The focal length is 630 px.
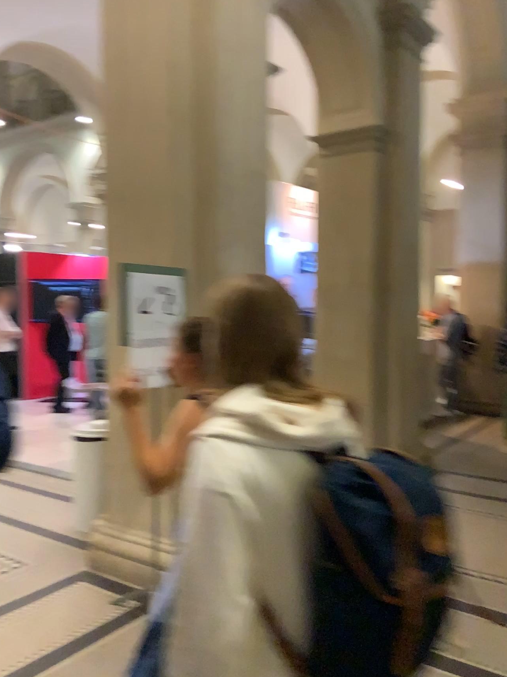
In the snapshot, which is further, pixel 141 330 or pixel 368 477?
pixel 141 330

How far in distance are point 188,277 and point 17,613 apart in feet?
6.54

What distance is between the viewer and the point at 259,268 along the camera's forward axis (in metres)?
3.88

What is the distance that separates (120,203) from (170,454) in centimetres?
220

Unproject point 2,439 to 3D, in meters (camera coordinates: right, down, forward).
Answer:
(-0.60, 0.24, 1.51)

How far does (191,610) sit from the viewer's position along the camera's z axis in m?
1.02

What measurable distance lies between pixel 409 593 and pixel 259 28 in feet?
12.1

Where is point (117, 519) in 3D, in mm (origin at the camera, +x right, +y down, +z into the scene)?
(-815, 1085, 3798)

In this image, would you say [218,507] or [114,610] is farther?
[114,610]

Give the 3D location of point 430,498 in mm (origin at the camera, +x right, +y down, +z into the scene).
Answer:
(288, 260, 1021)

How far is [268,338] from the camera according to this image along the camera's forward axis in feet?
3.81

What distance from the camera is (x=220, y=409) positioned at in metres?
1.13

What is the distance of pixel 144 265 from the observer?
3.29 meters

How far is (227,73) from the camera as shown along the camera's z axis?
11.9ft

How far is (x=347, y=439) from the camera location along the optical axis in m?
1.06

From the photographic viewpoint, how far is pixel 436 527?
3.32 feet

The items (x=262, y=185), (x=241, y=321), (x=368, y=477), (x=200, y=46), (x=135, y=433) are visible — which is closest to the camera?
(x=368, y=477)

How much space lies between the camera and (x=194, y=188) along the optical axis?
3.59 meters

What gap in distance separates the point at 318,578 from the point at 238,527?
162 mm

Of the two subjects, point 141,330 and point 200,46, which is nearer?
point 141,330

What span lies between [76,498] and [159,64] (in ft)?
9.64

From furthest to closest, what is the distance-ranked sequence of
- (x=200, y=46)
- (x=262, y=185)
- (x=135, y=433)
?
1. (x=262, y=185)
2. (x=200, y=46)
3. (x=135, y=433)

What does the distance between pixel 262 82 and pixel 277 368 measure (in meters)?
3.19
